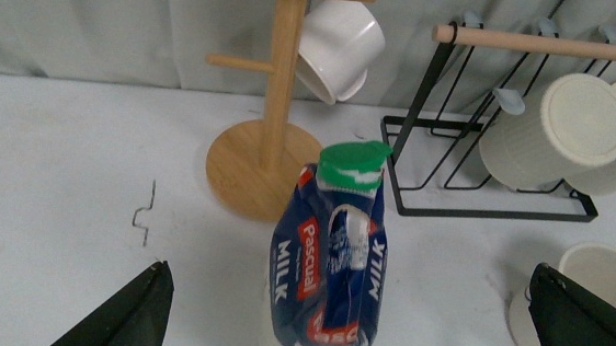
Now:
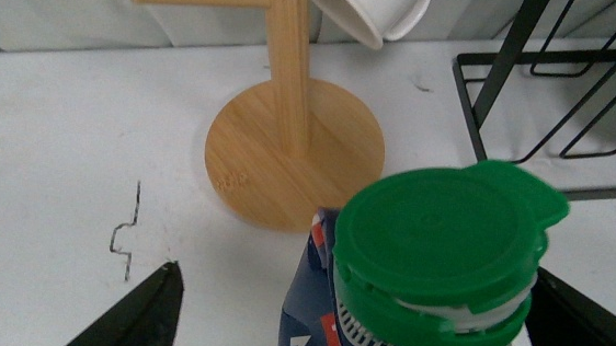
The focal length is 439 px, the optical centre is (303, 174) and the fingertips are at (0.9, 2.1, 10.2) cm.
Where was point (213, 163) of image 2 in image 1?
[211, 171]
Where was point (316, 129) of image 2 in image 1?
[284, 155]
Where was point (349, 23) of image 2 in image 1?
[315, 88]
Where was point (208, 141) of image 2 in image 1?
[209, 156]
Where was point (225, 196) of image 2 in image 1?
[219, 194]
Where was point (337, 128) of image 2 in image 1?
[298, 156]
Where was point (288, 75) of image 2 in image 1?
[276, 117]
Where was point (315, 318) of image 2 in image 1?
[294, 229]
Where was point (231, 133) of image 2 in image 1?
[225, 152]
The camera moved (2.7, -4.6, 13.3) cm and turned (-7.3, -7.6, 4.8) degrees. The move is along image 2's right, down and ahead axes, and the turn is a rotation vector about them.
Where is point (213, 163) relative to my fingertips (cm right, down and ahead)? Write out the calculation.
In image 1: (211, 171)
Lens distortion: small
Corrected for the turn = (211, 171) rotated by (7.3, 7.6, -4.8) degrees = (268, 121)
Disparity in x = 268 - 213 = 55 px
Pixels from centre = 268 - 303 = -35 px
Depth = (focal length * move right - pixels from centre * move ahead) / disparity = (439 * 2.7 - (-35) * 13.3) / 55 = (1185.3 - (-465.5)) / 55 = 1650.8 / 55 = 30.0 cm
Right of the camera = (x - centre x) * depth / focal length = (213 - 303) * 30.0 / 439 = -6.2 cm
Down from the camera = (y - centre y) * depth / focal length = (163 - 174) * 30.0 / 439 = -0.8 cm
From the fingertips = (right, down, depth) - fingertips = (-6.2, -0.8, 30.0) - (0.9, 2.1, 10.2) = (-7.1, -2.9, 19.8) cm
If I closed now, would that point be between the fingertips? no
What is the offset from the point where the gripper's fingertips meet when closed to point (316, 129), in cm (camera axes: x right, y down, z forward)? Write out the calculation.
In image 1: (284, 155)
Lens distortion: small
Corrected for the turn = (284, 155) rotated by (7.3, 7.6, -4.8) degrees = (339, 97)
Disparity in y = 97 - 129 = -32 px
Pixels from centre = 97 - 174 = -77 px
Depth = (focal length * move down - pixels from centre * move ahead) / disparity = (439 * (-4.6) - (-77) * 13.3) / (-32) = (-2019.4 - (-1024.1)) / (-32) = -995.3 / (-32) = 31.1 cm
Right of the camera = (x - centre x) * depth / focal length = (316 - 303) * 31.1 / 439 = 0.9 cm
Down from the camera = (y - centre y) * depth / focal length = (129 - 174) * 31.1 / 439 = -3.2 cm
From the fingertips = (right, down, depth) - fingertips = (0.9, -3.2, 31.1) - (0.9, 2.1, 10.2) = (0.0, -5.3, 20.9) cm
If I closed now, would that point be between the fingertips? no
